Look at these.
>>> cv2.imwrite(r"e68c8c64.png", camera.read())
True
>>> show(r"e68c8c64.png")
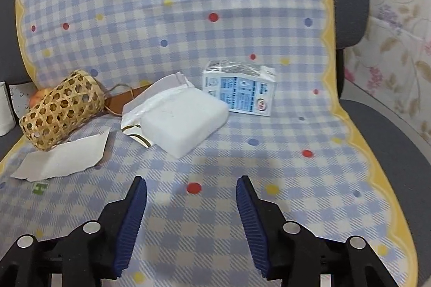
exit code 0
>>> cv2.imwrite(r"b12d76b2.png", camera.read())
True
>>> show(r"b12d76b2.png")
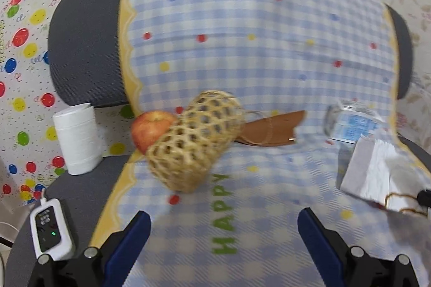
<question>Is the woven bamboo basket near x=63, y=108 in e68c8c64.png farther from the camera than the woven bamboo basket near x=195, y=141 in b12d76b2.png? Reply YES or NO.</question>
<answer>YES</answer>
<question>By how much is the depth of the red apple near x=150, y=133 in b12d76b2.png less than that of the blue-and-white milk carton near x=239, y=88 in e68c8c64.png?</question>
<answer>7.8cm</answer>
